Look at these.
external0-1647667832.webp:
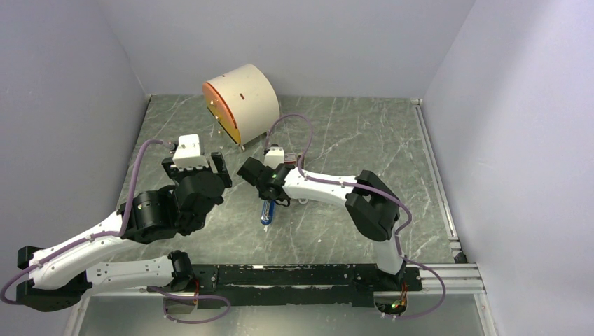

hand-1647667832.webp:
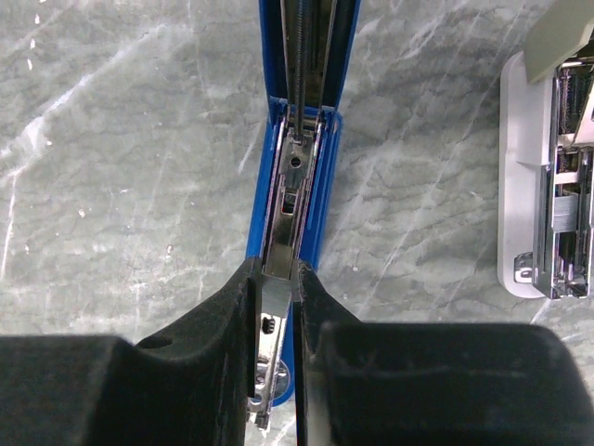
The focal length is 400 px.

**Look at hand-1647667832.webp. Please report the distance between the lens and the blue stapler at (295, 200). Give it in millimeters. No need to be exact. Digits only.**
151

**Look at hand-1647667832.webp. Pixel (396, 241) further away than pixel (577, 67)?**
Yes.

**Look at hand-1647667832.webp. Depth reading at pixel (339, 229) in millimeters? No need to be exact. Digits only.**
190

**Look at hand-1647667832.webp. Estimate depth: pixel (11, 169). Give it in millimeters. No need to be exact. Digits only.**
195

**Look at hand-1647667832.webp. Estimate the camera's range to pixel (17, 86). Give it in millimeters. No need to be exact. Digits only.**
184

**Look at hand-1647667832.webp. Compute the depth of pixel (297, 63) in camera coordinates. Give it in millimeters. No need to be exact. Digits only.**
121

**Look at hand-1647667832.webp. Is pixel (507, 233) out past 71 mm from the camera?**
Yes.

